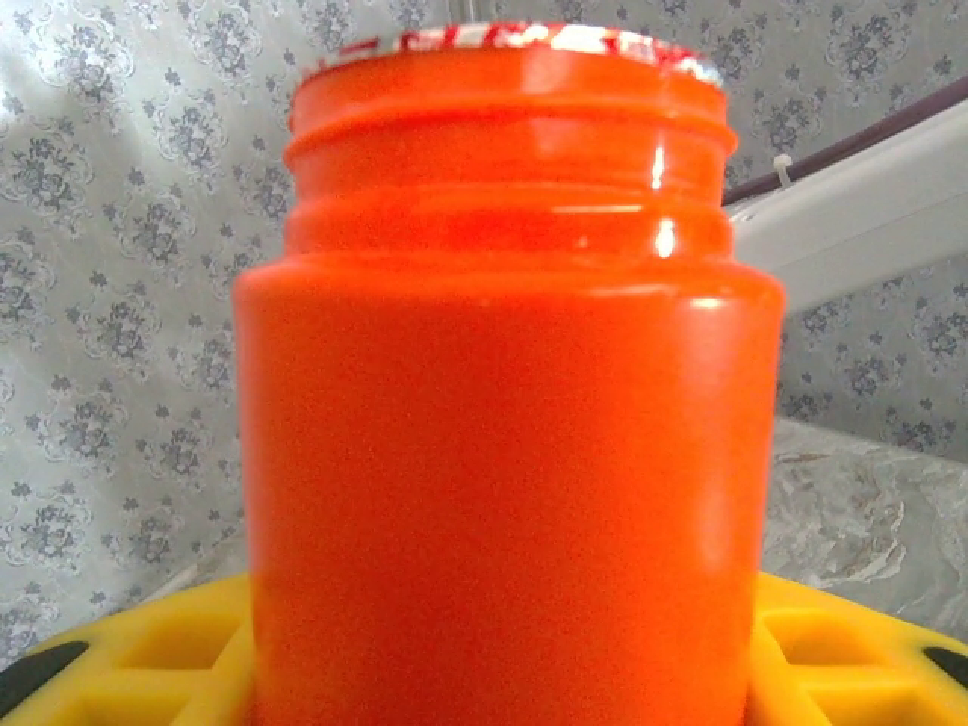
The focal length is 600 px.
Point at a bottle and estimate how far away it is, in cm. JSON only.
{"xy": [507, 454], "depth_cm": 4.7}
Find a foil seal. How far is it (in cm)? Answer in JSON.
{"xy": [515, 38], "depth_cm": 5.0}
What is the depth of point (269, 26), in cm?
54.1
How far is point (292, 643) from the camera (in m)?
0.056
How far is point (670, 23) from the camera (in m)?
0.598
